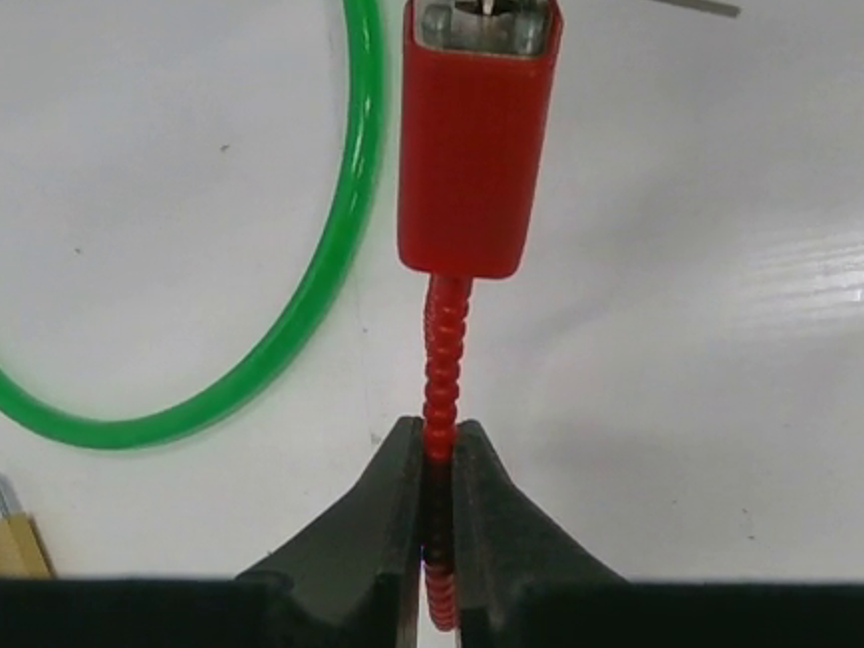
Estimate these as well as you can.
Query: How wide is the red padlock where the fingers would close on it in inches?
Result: 0.7 inches
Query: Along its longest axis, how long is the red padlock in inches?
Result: 1.4 inches
